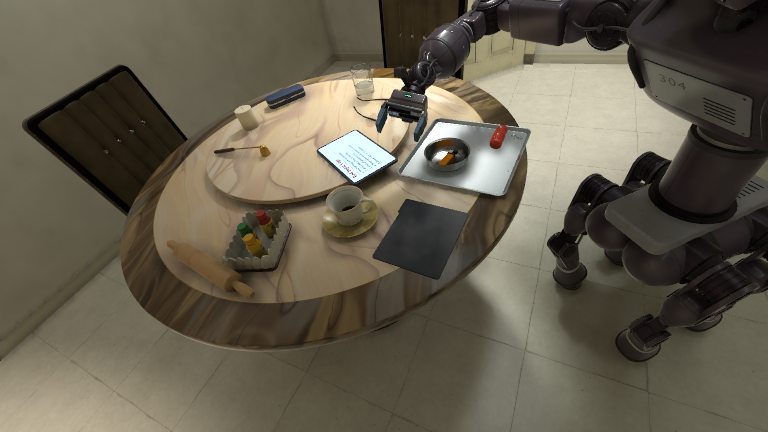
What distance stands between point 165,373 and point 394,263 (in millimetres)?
1389

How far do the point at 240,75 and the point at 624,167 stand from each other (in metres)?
2.755

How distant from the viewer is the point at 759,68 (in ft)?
1.657

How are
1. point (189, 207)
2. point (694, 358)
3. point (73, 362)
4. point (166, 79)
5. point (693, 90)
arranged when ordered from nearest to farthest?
point (693, 90) < point (189, 207) < point (694, 358) < point (73, 362) < point (166, 79)

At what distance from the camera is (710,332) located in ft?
4.073

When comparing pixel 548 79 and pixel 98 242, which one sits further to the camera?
pixel 548 79

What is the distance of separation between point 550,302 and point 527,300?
0.091 meters

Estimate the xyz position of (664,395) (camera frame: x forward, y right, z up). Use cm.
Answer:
(113.5, 95.5, -61.1)

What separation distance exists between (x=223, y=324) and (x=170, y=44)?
2.202 meters

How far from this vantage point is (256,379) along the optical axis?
4.641ft

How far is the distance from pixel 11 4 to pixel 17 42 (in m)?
0.158

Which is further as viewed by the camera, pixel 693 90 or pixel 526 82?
pixel 526 82

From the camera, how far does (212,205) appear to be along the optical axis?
40.99 inches

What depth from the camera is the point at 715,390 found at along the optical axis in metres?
1.121

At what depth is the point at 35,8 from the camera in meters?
1.583

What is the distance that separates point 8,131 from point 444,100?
2038 millimetres

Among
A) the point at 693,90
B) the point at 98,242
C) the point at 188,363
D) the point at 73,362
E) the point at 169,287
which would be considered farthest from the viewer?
the point at 98,242

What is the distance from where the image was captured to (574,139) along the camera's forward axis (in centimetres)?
211.9

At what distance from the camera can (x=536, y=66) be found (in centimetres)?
285.2

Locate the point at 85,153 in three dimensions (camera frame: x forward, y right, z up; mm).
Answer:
(1170, -1048, 219)

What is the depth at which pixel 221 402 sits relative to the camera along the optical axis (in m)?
1.374

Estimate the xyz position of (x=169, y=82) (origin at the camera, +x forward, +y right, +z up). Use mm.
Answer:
(2189, -1409, 877)
